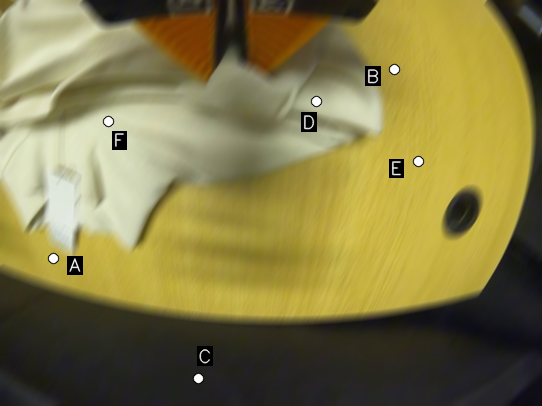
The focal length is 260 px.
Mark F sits 17.8 cm from the camera.
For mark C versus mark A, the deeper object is mark A.
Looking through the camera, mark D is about 17.0 cm away.
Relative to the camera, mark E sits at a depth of 22.5 cm.
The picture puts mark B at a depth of 18.9 cm.
